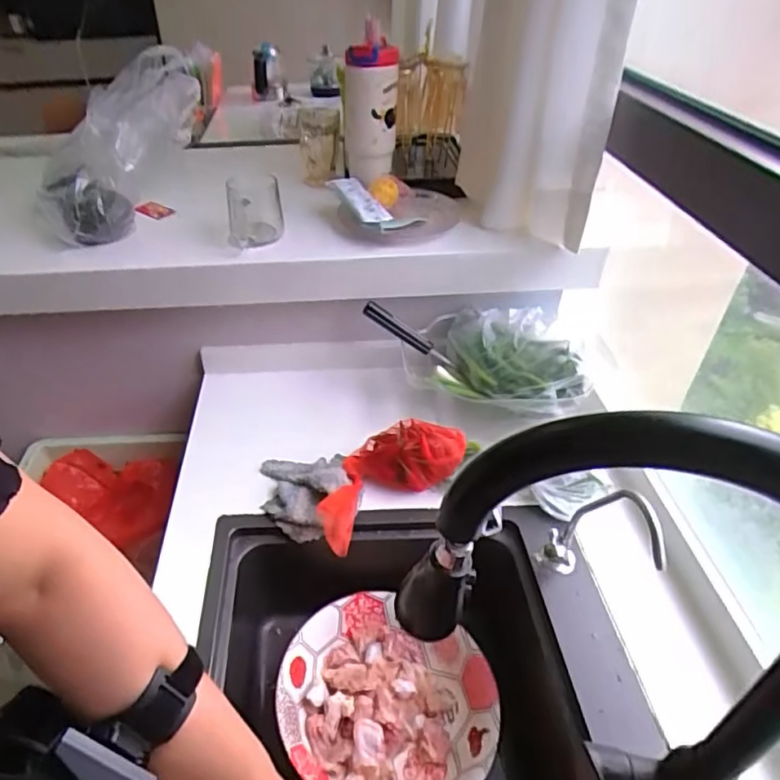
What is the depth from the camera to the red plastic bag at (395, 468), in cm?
74.0
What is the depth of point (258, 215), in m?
0.797
